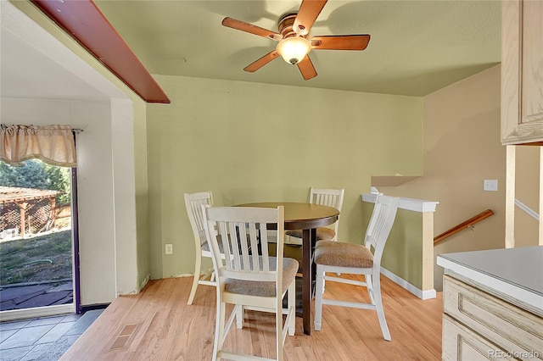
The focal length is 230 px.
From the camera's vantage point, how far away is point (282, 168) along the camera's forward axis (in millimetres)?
2922

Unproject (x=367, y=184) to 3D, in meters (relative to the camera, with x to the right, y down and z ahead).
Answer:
(1.31, 0.05, 3.16)

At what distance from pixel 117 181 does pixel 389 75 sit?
10.1 feet

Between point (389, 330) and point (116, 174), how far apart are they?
8.82 ft

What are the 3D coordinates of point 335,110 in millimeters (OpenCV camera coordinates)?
(843, -921, 3055)

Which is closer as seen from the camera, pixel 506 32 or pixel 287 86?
pixel 506 32

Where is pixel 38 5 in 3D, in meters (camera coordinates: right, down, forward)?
(-1.16, -0.87, 1.16)

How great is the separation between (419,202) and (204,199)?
6.89 ft

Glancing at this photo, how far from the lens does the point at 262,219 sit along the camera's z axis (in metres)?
1.17

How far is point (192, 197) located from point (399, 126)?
2887 millimetres

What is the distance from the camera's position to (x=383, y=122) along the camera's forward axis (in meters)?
3.20

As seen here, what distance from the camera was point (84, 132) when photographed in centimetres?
280

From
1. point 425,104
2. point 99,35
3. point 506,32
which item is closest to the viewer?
point 506,32

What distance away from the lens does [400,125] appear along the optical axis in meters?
3.24

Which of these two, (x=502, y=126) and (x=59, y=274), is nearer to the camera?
(x=502, y=126)

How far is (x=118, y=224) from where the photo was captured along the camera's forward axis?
2232mm

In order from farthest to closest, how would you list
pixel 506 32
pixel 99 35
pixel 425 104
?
pixel 425 104, pixel 99 35, pixel 506 32

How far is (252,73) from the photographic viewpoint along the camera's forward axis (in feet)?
8.38

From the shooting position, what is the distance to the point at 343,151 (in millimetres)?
3092

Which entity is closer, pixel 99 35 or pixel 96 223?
pixel 99 35

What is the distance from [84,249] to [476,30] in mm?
4456

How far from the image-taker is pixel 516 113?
0.85 metres

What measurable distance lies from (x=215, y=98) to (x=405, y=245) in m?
2.64
